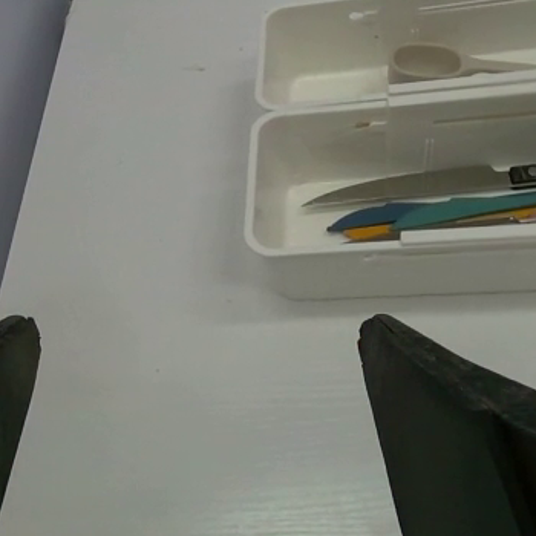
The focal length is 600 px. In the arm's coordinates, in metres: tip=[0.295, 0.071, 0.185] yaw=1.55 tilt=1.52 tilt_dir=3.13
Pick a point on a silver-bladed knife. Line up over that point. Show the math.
Silver-bladed knife: at (461, 181)
Spot straight below the gripper: (297, 507)
Gap right in the picture ≈ 0.115 m
Gap up in the picture ≈ 0.174 m
Picture right, in the arm's axes = (cos(yaw), sin(yaw)) = (cos(1.55), sin(1.55)) = (0.021, 1.000)
Picture up, in the arm's axes = (-sin(yaw), cos(yaw)) = (-1.000, 0.021)
Move = gap right × picture right + gap up × picture up = 0.115 × (0.021, 1.000) + 0.174 × (-1.000, 0.021) = (-0.172, 0.119) m
Target = tip + move = (0.295, 0.071) + (-0.172, 0.119) = (0.123, 0.190) m
Distance to move = √((-0.172)² + 0.119²) = 0.209 m
Already lined up (within 0.02 m)? 0.209 ≥ 0.02, so no
